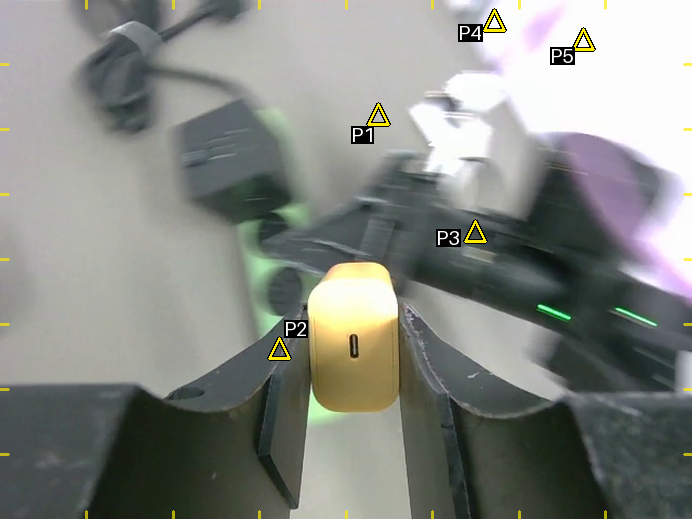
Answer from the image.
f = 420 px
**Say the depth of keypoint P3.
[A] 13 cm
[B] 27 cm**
B

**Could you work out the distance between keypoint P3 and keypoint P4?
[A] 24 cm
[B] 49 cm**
B

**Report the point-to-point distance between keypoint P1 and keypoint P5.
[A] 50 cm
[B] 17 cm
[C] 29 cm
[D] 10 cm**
C

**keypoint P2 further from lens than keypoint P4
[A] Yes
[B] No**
B

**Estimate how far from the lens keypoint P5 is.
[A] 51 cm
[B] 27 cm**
A

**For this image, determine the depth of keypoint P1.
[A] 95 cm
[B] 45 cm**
B

